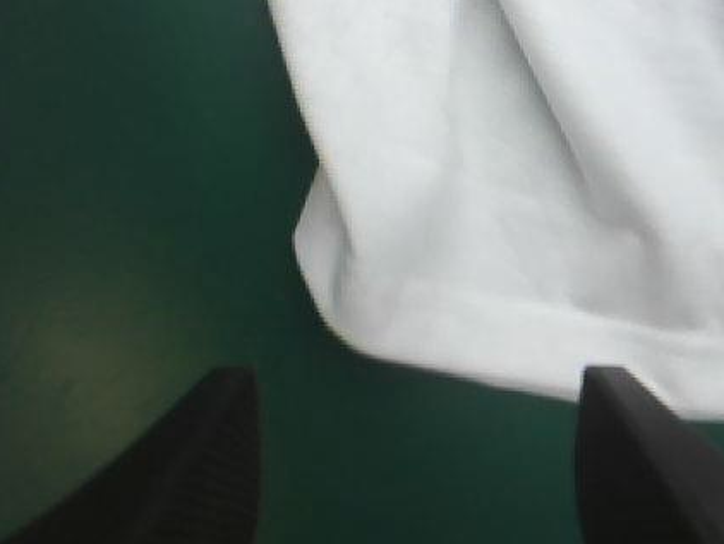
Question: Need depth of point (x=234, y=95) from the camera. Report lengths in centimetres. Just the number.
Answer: 22.2

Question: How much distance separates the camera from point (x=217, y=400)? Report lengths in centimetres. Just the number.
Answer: 10.5

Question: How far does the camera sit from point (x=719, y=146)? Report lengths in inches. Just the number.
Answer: 8.7

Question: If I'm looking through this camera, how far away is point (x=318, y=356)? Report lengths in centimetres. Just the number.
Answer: 23.6

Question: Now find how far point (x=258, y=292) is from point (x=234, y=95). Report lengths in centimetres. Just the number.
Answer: 5.3

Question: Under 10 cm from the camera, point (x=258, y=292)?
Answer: No

